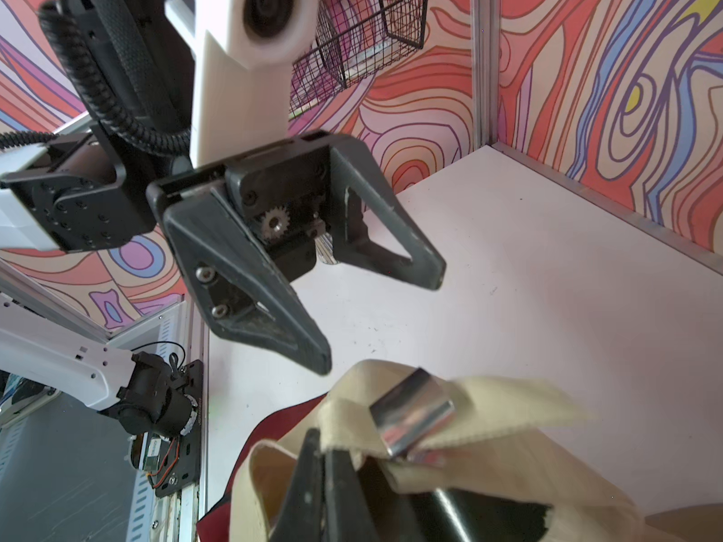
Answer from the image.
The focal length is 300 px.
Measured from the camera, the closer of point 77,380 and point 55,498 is point 77,380.
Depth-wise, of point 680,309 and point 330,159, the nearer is point 330,159.
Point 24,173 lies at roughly 17.4 centimetres from the camera.
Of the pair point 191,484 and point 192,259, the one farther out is point 191,484.
